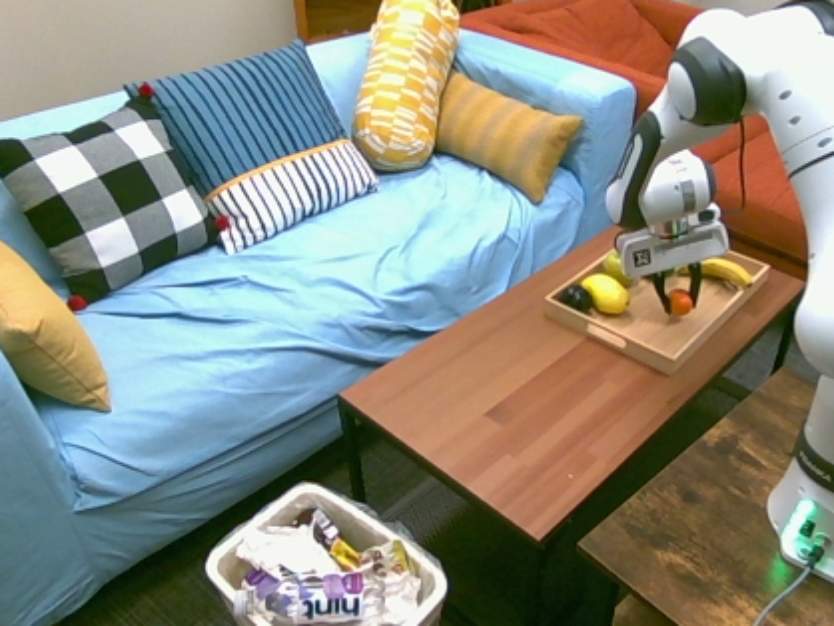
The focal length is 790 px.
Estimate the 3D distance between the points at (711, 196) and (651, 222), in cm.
10.7
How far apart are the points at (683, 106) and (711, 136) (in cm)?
6.2
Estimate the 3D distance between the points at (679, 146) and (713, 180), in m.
0.171
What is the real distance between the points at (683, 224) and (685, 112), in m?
0.331
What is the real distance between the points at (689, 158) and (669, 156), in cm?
15.8
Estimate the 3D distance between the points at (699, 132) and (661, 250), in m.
0.362
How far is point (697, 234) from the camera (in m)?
1.426
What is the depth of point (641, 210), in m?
1.253
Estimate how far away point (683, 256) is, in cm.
144.2
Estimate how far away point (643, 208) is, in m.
1.252
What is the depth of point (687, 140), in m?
1.118
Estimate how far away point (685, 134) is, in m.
1.111
